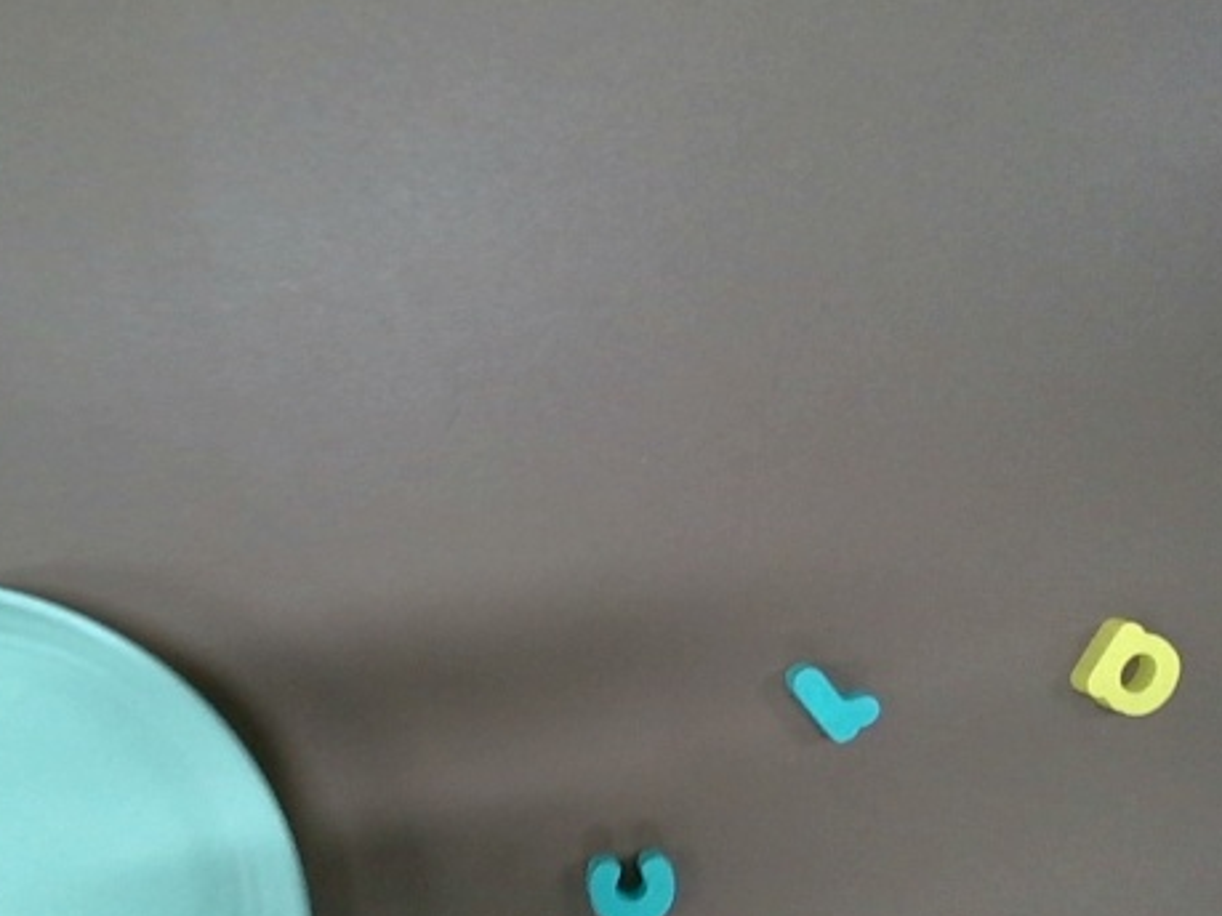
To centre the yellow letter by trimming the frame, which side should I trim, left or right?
left

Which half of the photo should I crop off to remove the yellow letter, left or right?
right

